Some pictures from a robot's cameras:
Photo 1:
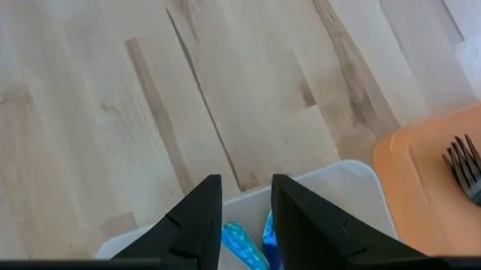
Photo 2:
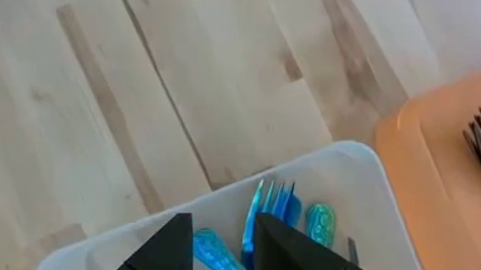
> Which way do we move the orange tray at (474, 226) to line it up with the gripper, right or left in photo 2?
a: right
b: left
b: left
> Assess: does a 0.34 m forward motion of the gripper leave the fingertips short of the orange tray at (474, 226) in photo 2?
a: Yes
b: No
b: No
